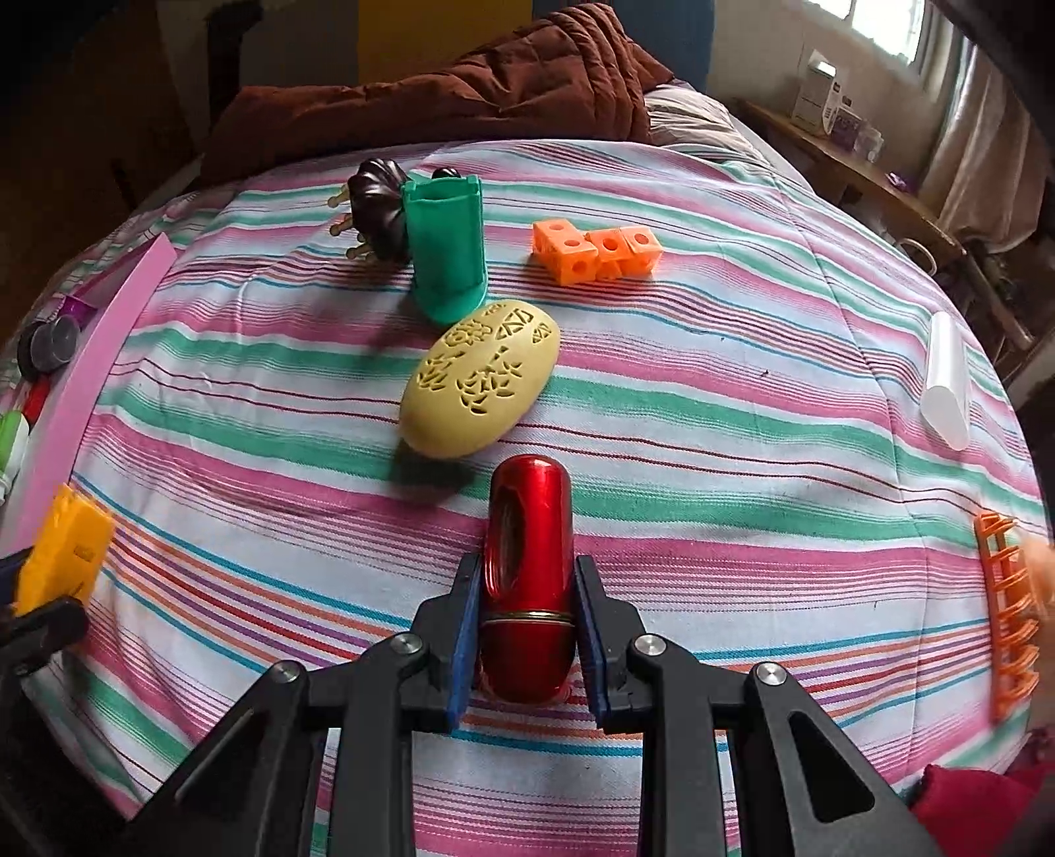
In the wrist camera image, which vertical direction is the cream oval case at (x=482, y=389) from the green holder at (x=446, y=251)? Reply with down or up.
down
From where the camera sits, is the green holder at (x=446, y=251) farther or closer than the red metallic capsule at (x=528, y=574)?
farther
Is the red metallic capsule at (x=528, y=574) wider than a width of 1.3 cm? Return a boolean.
True
